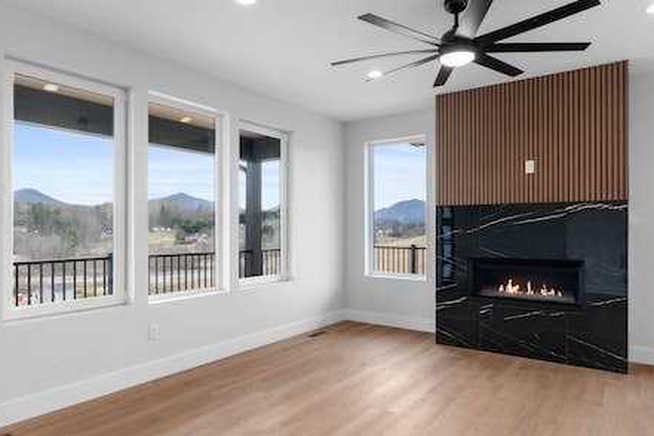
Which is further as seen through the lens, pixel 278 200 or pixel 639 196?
pixel 278 200

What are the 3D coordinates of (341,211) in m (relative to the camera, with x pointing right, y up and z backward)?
(0.22, 0.09, -6.37)

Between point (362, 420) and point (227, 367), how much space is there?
66.3 inches

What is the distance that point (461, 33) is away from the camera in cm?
272

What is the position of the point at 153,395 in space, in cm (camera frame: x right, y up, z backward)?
(-136, -140, -353)

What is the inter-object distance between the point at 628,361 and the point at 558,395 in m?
1.15

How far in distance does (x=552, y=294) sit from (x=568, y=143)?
4.99 feet

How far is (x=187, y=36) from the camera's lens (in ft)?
11.8

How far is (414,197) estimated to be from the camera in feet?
19.4

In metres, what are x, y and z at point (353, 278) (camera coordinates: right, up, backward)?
(0.38, -0.85, -6.27)

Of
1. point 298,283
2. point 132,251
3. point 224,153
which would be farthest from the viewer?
point 298,283

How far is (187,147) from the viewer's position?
178 inches

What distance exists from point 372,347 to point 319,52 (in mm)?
3039

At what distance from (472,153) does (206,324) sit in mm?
3320

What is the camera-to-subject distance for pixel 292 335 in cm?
538

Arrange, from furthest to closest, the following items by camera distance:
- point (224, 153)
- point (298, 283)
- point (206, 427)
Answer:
point (298, 283)
point (224, 153)
point (206, 427)

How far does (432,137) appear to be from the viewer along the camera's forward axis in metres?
5.66

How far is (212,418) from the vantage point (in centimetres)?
309

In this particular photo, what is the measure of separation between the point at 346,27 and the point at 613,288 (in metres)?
3.36

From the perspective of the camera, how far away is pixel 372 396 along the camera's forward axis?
346 centimetres

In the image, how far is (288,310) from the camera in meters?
5.38

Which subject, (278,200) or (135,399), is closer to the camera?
(135,399)

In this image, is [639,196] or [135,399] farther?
[639,196]
